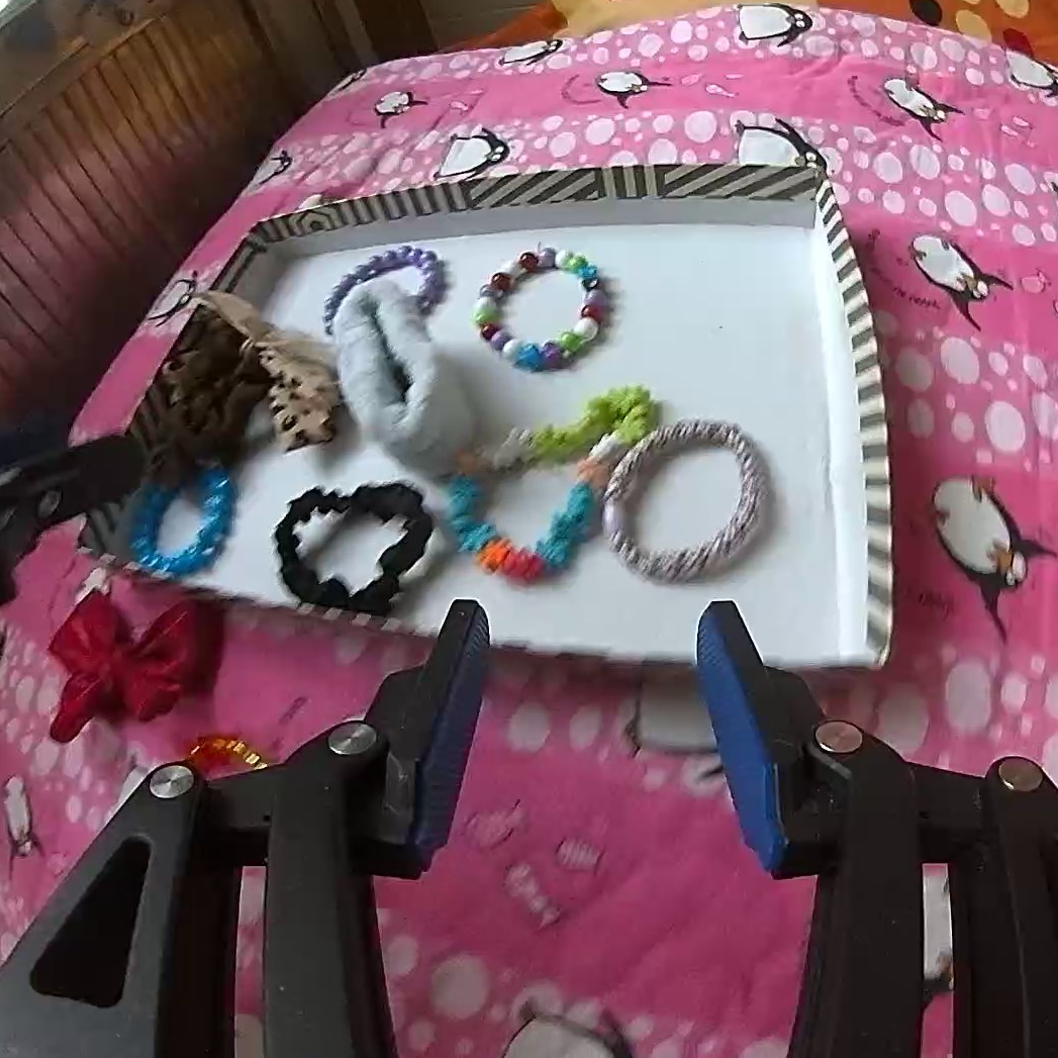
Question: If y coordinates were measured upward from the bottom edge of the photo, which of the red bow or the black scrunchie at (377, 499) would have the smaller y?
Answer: the red bow

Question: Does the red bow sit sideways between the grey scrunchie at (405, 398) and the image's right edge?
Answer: no

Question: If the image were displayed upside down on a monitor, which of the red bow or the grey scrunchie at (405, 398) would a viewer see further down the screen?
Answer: the grey scrunchie

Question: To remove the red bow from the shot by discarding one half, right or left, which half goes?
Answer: left

